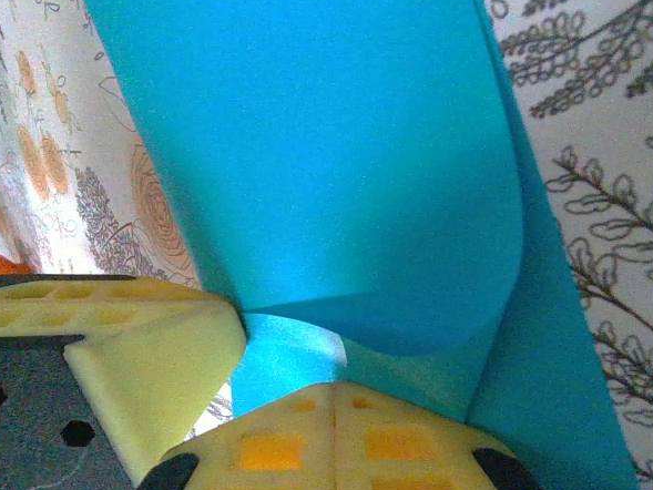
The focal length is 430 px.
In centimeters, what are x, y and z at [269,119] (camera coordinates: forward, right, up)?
(8.1, -1.1, 2.4)

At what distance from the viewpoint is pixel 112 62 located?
12.1 centimetres

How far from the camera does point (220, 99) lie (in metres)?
0.090

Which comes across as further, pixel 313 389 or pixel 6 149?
pixel 6 149

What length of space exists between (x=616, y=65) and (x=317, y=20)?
0.042m

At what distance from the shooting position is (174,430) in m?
0.095

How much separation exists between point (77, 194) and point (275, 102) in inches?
5.78

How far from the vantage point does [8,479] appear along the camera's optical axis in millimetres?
84

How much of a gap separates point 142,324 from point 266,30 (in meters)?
0.065

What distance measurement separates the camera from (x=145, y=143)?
0.402 ft

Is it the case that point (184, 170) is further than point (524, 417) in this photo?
Yes

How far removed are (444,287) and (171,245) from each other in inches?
3.71

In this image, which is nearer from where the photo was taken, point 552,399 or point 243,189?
point 552,399

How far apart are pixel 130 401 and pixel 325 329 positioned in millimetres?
42

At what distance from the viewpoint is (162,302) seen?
0.351ft

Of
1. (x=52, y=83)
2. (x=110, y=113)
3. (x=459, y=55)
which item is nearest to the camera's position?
(x=459, y=55)

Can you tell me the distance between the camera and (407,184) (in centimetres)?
6.4

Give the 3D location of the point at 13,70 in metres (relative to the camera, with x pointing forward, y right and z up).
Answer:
(0.197, -0.144, 0.081)

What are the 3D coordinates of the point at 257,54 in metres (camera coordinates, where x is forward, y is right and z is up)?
(0.078, -0.013, 0.035)

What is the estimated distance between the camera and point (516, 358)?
60 mm

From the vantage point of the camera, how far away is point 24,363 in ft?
0.264

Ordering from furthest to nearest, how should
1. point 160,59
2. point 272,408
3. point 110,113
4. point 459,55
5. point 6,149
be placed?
point 6,149
point 110,113
point 160,59
point 272,408
point 459,55

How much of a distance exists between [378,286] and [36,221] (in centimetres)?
27.1
